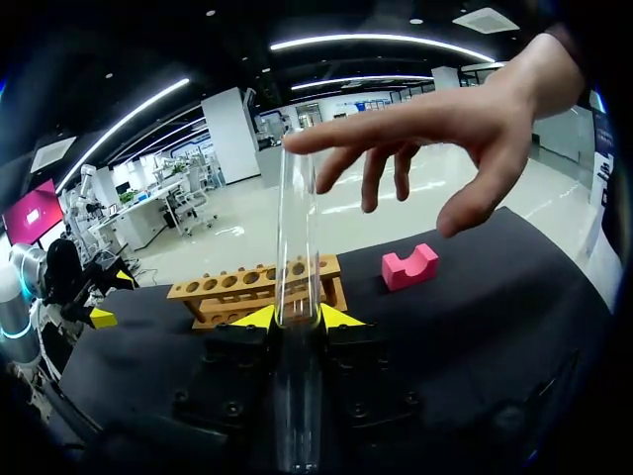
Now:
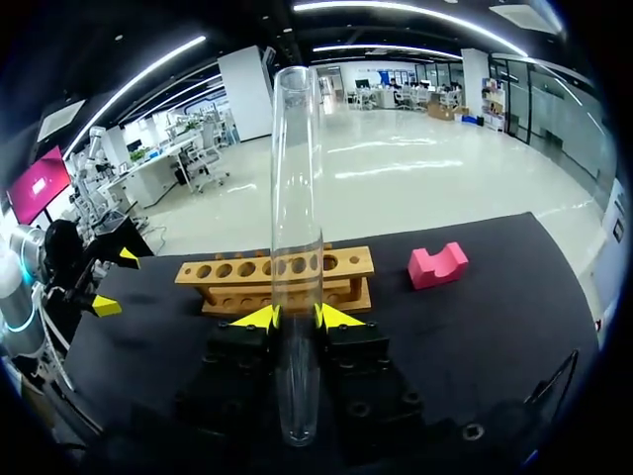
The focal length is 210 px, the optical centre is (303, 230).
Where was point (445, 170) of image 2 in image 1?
[427, 191]
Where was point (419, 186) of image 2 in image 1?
[403, 211]
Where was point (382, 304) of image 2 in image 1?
[358, 308]
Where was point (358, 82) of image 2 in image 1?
[336, 117]
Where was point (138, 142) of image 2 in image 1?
[127, 184]
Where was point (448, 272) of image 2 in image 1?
[420, 271]
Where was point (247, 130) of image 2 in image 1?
[231, 172]
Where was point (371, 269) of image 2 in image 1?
[337, 270]
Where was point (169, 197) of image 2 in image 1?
[159, 240]
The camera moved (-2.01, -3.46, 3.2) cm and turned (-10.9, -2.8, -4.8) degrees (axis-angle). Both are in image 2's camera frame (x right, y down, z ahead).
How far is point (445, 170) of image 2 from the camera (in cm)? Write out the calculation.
Same point in image 1: (427, 191)
Lens distortion: too large to triangulate
Depth ≈ 213.7 cm
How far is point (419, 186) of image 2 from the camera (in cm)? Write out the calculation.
Same point in image 1: (403, 211)
Lens distortion: too large to triangulate
Depth ≈ 195.2 cm
